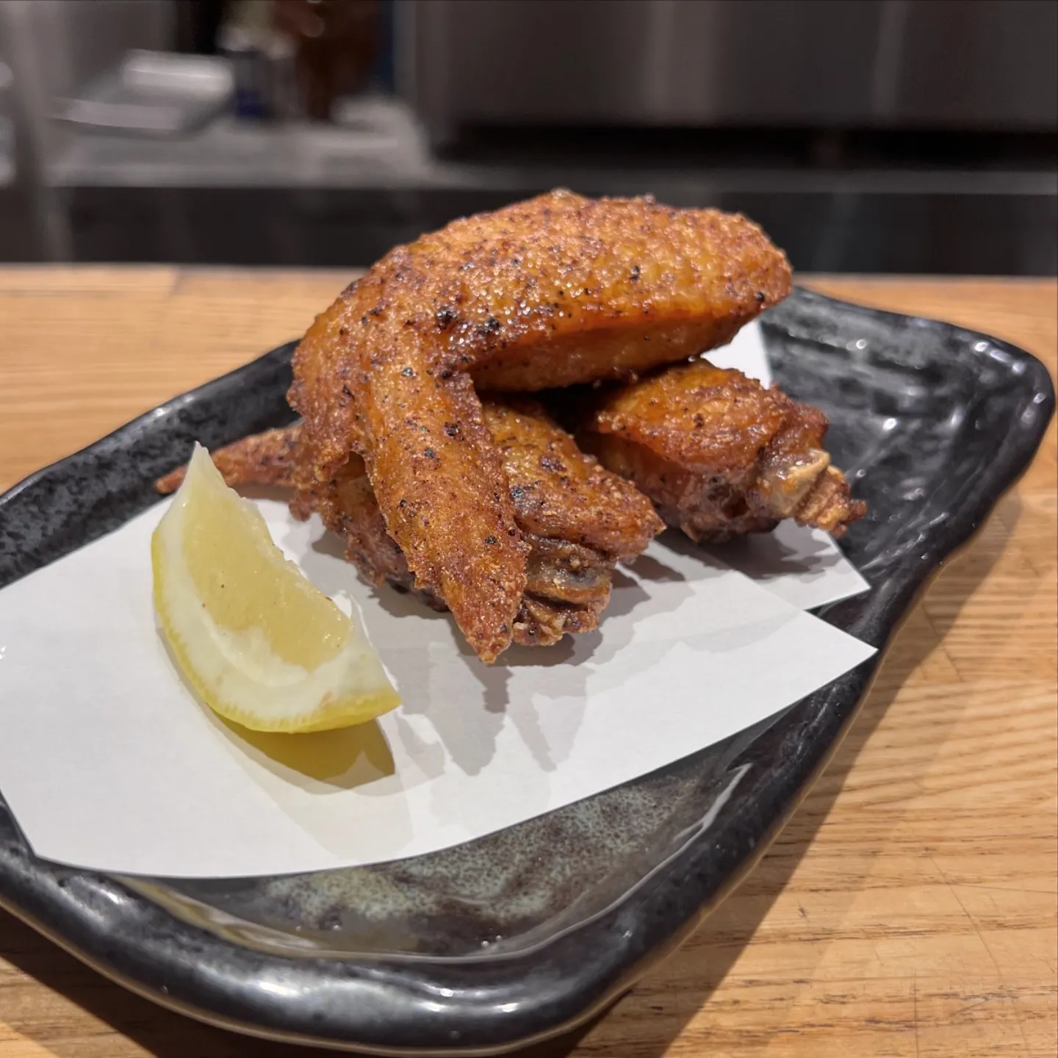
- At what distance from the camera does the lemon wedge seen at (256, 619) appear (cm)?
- 26.9 cm
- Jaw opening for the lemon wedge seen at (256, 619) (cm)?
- 2.7 cm
